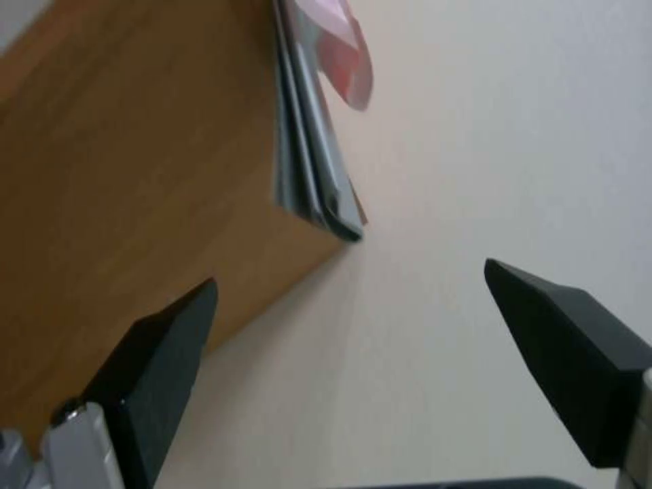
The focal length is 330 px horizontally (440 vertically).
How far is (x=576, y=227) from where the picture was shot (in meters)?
0.358

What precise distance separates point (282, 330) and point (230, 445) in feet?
0.424

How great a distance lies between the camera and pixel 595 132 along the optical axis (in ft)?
1.200

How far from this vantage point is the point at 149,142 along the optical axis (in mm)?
145

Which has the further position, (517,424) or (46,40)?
(517,424)

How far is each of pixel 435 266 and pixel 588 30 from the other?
272mm

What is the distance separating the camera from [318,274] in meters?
0.421

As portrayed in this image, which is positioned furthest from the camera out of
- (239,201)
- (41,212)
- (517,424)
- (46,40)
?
(517,424)

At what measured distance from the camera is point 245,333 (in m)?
0.438

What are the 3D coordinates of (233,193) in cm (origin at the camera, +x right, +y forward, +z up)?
(-5.7, 20.3, 2.4)

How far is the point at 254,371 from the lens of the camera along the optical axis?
1.402 ft

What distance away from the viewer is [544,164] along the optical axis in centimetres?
37.5

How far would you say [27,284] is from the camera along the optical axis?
0.562ft

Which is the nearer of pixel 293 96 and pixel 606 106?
pixel 293 96

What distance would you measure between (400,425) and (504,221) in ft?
0.694

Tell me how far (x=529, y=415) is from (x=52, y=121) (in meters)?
0.421

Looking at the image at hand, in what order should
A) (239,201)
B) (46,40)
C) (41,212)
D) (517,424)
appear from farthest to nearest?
(517,424) > (239,201) > (41,212) > (46,40)

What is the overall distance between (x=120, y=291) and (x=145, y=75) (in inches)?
5.41

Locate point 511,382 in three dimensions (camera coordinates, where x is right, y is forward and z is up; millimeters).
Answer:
(199, 352, -111)

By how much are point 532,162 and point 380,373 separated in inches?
9.95

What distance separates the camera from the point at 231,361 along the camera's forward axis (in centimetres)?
43.7

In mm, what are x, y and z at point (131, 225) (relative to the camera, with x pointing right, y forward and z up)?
(-106, 178, 8)
